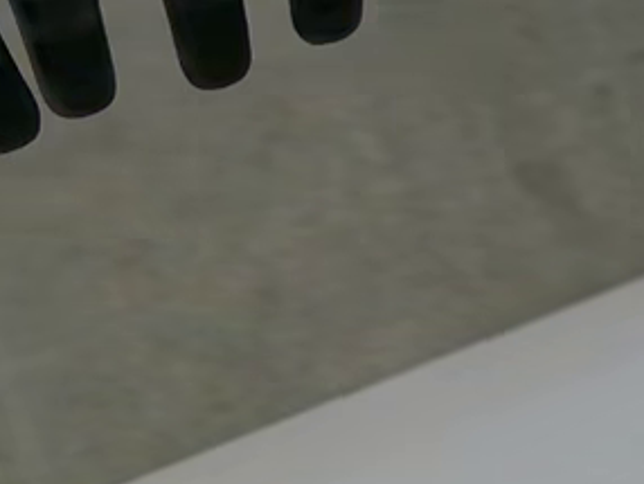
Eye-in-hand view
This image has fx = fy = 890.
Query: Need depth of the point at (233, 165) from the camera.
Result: 68.9 cm.
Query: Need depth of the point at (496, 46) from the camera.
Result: 69.9 cm.
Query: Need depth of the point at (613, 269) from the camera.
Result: 72.3 cm.
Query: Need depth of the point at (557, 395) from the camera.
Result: 53.8 cm.
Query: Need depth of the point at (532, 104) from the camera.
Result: 70.5 cm.
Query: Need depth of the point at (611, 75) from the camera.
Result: 70.9 cm.
